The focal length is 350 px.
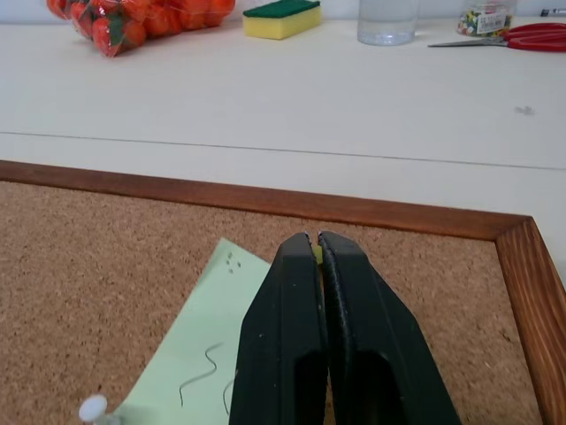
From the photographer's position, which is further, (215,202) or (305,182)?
(305,182)

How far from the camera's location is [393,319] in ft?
0.21

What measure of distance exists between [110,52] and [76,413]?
1.438 ft

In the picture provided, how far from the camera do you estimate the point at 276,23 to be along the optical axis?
0.44 m

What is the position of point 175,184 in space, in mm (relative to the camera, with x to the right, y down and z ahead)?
(-56, -15, 190)

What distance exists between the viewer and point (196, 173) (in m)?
0.22

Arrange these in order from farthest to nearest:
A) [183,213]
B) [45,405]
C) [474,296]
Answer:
[183,213]
[474,296]
[45,405]

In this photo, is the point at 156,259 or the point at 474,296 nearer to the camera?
the point at 474,296

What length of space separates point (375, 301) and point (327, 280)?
0.046 ft

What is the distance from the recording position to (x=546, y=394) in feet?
0.32

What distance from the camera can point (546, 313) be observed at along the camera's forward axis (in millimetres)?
116

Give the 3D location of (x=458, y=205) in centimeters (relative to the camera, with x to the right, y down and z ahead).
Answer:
(9.4, -0.4, 18.2)

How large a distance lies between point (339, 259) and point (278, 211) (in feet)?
0.30

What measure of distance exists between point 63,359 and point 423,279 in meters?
0.13

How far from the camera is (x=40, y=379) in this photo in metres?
0.11

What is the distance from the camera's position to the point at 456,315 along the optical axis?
12.1 cm

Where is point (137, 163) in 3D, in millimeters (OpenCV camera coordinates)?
(-95, -34, 236)

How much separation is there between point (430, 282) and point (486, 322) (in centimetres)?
2.3

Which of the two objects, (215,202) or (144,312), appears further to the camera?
(215,202)

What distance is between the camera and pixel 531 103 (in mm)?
274

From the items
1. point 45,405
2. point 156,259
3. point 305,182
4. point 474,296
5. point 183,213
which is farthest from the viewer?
point 305,182

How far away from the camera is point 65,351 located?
119mm

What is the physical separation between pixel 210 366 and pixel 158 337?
0.075ft
